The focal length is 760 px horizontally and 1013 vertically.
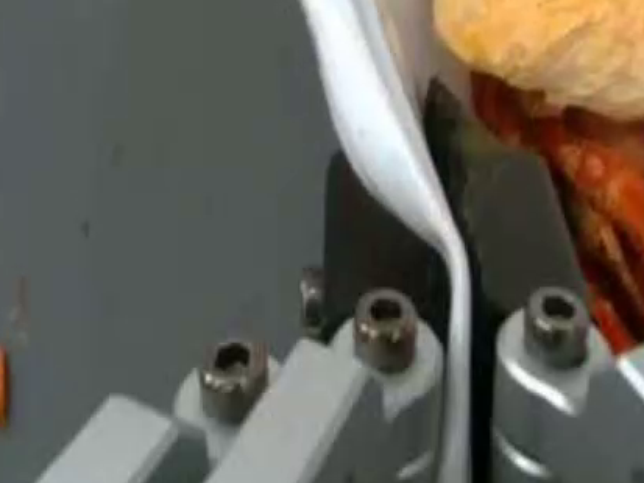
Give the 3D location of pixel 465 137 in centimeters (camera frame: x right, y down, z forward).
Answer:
(2.4, -1.3, 12.4)

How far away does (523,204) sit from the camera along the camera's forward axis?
113mm

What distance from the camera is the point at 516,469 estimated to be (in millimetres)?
96

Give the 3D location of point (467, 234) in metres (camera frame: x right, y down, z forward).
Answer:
(0.021, -0.001, 0.110)

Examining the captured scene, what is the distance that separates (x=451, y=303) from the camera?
10.6cm

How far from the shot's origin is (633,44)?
5.81 inches

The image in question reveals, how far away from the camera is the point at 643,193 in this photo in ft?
0.490

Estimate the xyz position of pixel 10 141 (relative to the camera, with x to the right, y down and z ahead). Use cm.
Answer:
(-8.1, -2.0, 19.9)

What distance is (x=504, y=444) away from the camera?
9.7cm

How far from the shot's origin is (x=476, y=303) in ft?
0.344

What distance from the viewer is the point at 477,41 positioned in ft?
0.477

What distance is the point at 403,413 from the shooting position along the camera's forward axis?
9.2 cm

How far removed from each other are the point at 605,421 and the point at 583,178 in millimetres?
77
